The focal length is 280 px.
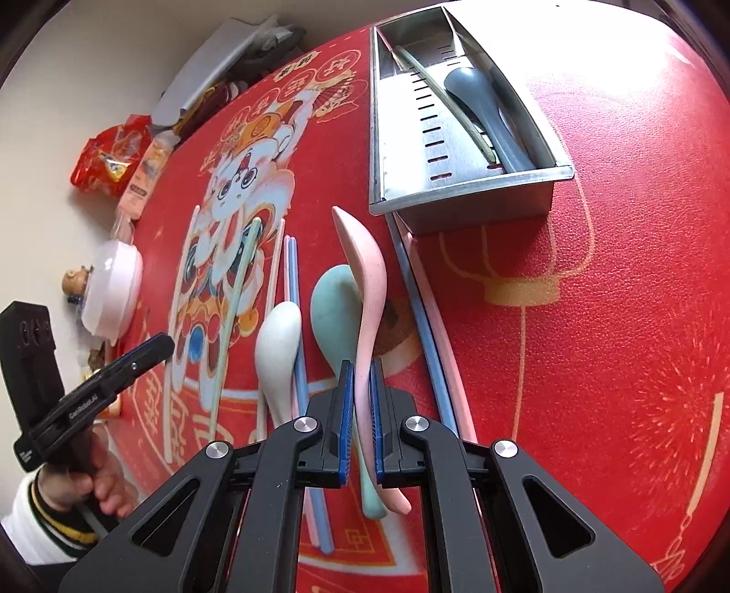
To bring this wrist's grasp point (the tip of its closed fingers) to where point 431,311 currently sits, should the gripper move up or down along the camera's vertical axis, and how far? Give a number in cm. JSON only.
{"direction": "up", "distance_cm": 3.2}

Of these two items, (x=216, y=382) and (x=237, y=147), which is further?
(x=237, y=147)

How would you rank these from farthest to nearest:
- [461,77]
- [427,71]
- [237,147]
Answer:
[237,147], [427,71], [461,77]

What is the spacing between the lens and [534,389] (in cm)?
10.7

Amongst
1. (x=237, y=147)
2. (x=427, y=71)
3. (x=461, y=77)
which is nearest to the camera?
(x=461, y=77)

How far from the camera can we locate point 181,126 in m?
0.611

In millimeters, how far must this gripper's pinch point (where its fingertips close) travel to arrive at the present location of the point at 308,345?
61

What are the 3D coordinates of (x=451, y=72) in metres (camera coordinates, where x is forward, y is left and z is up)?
(0.153, -0.070, 0.176)

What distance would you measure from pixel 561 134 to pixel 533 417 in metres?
0.170

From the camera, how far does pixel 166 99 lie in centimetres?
62.2

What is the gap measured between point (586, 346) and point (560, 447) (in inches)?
1.91

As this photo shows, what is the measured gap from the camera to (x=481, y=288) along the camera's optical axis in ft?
0.436

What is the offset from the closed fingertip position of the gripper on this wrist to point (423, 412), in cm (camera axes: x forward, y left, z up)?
(0.3, -3.0, -1.8)

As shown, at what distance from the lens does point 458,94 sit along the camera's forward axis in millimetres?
153

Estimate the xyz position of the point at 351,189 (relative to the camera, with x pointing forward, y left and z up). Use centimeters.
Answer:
(19.5, 0.7, 8.4)

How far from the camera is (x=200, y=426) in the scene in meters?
0.221

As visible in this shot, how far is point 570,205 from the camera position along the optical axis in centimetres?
11.5

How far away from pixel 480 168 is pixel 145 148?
2.958ft

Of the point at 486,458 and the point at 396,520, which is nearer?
the point at 486,458

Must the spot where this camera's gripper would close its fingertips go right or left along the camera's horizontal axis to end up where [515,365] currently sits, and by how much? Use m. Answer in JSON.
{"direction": "right", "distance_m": 0.071}

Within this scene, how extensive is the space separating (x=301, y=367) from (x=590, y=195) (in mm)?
204

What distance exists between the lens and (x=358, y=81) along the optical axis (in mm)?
238

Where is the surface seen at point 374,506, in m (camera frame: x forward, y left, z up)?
(0.113, -0.007, -0.101)

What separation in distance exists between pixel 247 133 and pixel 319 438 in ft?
1.378

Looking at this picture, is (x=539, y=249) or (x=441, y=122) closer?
(x=539, y=249)

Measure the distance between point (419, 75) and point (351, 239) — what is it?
0.207 metres

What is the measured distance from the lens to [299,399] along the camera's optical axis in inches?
6.52
